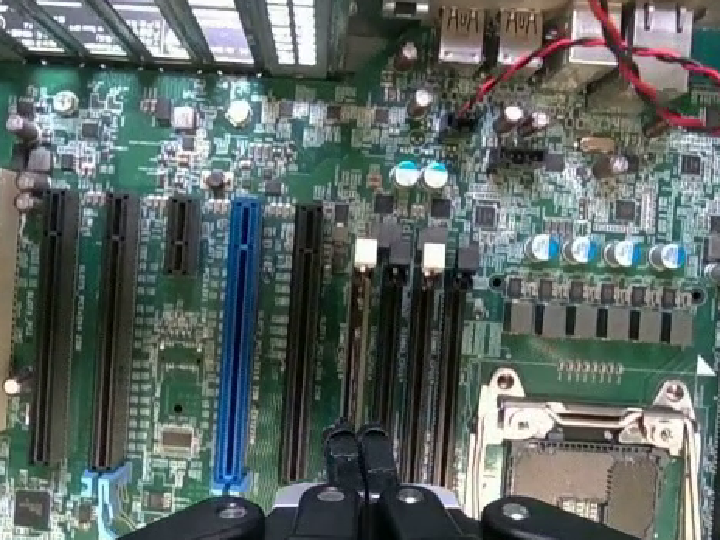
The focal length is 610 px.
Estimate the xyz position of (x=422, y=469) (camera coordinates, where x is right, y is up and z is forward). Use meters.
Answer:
(0.020, -0.065, 0.202)

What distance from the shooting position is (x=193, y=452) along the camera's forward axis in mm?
200

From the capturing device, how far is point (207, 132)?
0.658 ft

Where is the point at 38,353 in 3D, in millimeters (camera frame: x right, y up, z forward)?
(-104, -27, 188)

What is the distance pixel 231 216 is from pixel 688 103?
0.510 ft

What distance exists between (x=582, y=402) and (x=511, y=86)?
0.351 ft

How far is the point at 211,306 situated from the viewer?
20.1 cm

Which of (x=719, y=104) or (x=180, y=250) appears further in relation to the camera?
(x=719, y=104)

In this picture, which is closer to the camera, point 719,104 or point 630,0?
point 630,0

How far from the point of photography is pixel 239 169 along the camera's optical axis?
201 millimetres

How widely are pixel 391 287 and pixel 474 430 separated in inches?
2.14

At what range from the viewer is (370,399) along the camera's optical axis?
0.20 meters

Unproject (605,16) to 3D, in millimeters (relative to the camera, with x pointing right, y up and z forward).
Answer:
(38, 40, 98)

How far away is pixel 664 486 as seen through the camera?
210mm

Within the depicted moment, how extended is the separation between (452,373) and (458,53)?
0.10 m

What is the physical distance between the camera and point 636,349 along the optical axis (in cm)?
21.0

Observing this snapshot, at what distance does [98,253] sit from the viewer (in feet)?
0.65

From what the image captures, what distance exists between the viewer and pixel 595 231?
0.687 feet

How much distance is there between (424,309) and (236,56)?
0.10 m

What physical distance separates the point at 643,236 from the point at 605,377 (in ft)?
0.16

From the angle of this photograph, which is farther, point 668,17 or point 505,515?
point 668,17

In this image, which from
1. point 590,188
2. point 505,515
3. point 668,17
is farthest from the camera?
point 590,188

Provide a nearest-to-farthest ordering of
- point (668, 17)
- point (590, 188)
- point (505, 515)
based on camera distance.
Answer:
point (505, 515)
point (668, 17)
point (590, 188)
